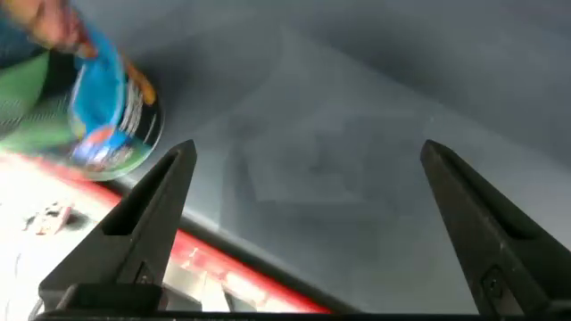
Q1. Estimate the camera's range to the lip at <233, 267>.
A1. 16 cm

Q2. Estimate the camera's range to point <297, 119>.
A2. 18 cm

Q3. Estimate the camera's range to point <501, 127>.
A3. 19 cm

